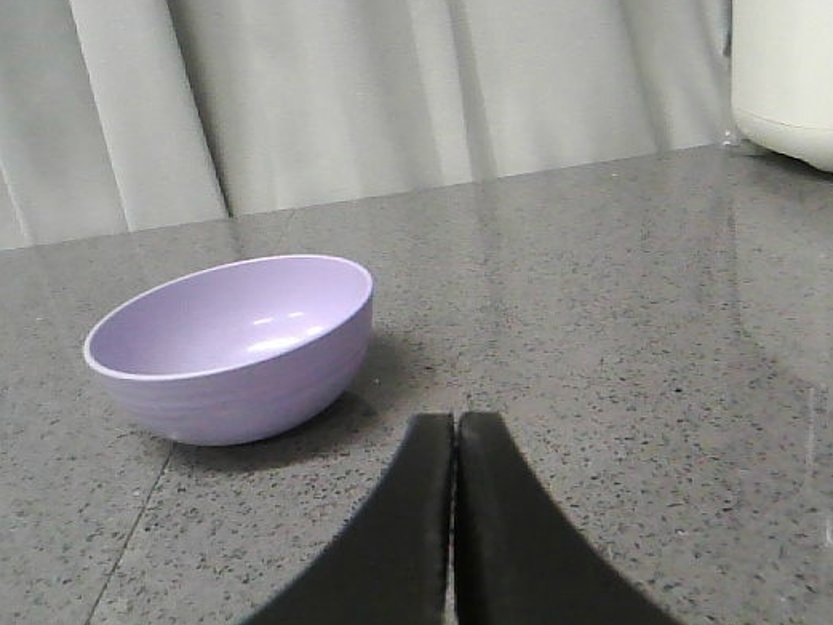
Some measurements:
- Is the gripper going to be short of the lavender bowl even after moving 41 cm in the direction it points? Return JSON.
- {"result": false}
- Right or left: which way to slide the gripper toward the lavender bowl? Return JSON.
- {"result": "left"}
